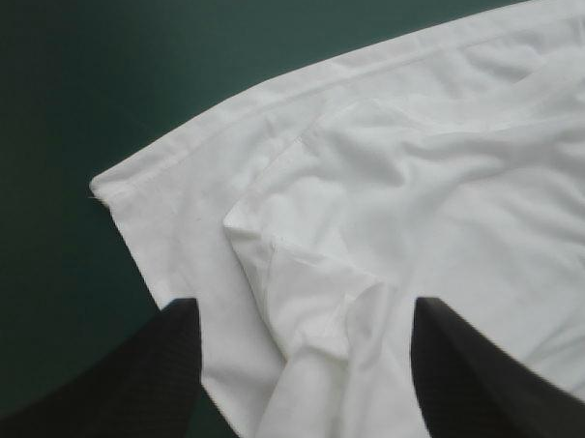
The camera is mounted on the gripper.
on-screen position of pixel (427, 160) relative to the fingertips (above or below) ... Above.
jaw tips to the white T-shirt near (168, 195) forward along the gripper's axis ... 0.207 m.
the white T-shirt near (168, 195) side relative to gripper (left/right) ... Left.
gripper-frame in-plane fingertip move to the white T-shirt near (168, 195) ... Left by 0.093 m and down by 0.037 m.
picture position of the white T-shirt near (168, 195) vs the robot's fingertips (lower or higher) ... Higher.
